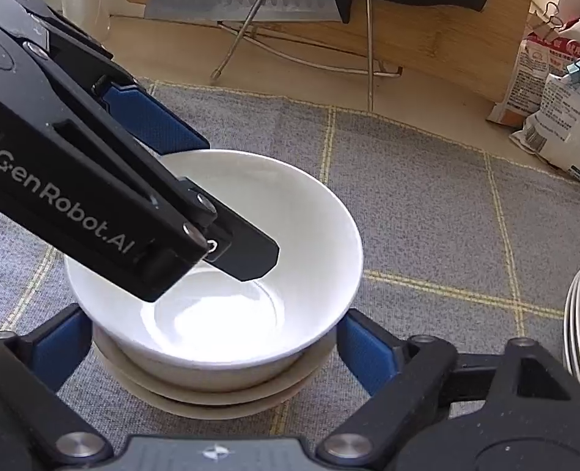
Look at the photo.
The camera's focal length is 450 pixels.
Q: Can you tell how far the point at (530, 353) is from the camera? I need it in centimetres. Roughly is fine.
A: 9 centimeters
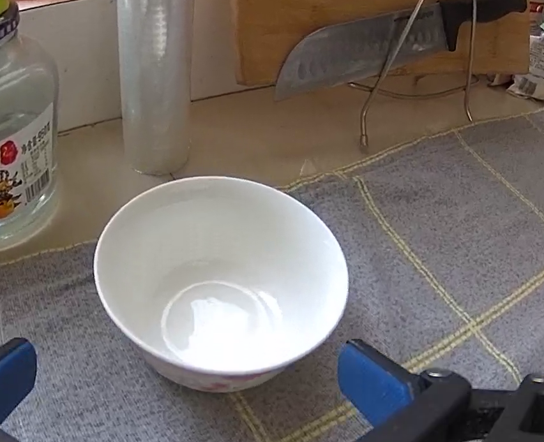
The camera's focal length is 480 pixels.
Q: Can you tell how far the point at (478, 400) is from the camera? I need it in centimetres. Roughly is fine.
A: 9 centimeters
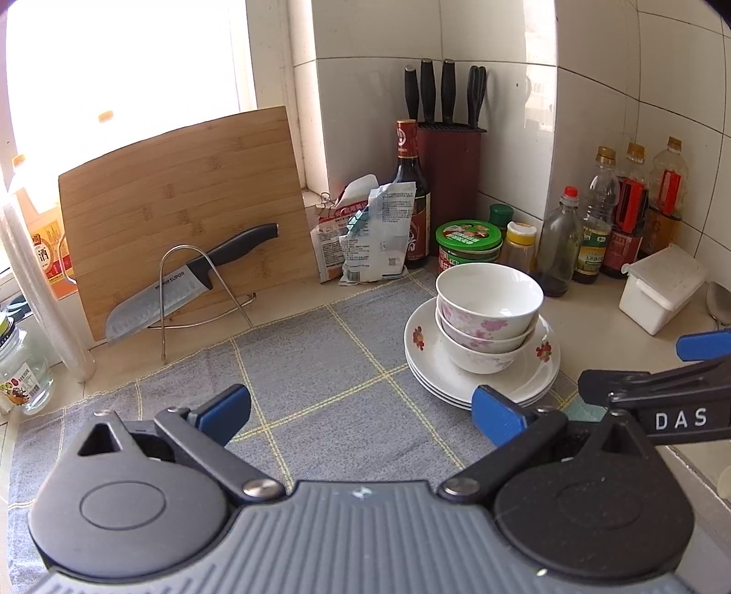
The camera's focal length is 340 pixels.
Q: Can you tell how far the point at (120, 297) is from the camera? I need it in centimetres. Roughly is fine.
A: 38 centimeters
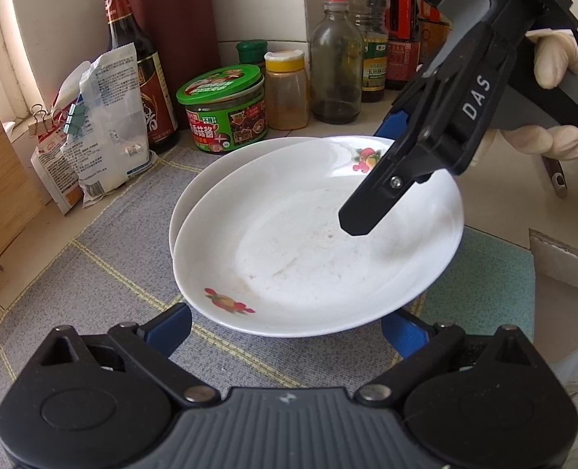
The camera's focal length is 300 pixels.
Q: Can you tell how far the point at (421, 78) is from the camera? I need it in centimetres. Roughly is fine.
A: 17 centimeters
